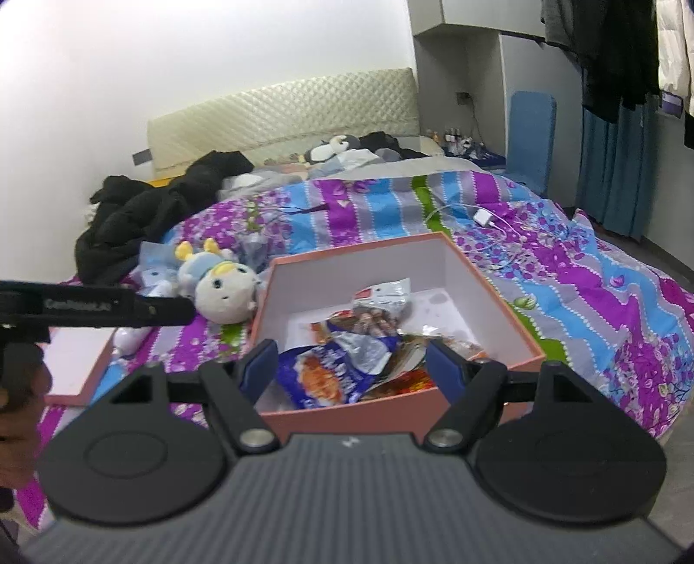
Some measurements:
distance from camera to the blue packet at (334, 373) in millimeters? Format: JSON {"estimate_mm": 390}
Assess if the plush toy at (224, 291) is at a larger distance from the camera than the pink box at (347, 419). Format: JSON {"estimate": true}
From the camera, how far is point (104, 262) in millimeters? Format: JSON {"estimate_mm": 756}
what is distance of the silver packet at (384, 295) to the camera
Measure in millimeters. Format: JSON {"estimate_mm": 563}
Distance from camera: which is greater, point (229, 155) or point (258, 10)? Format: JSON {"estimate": "point (258, 10)"}
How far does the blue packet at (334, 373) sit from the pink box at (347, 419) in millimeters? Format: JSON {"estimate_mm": 124}
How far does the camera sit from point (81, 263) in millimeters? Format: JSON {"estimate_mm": 766}
